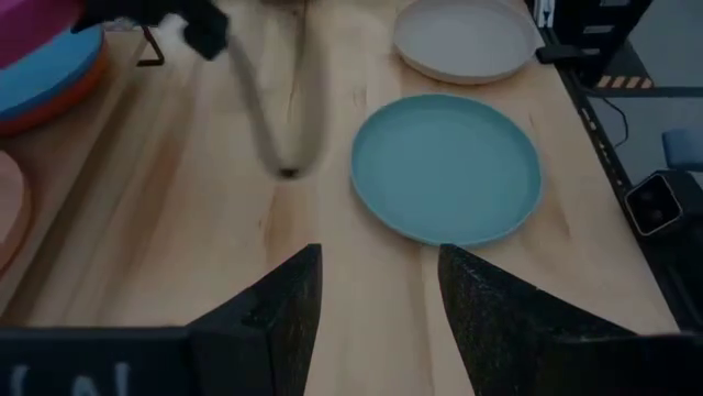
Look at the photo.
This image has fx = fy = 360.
After flipping this image so top swaps with bottom, is the tan plate at 15,201 on the right or left?

Left.

Which of the image's two halves, left or right, should you print if you want the orange plate at 69,98 out of the print?

Right.

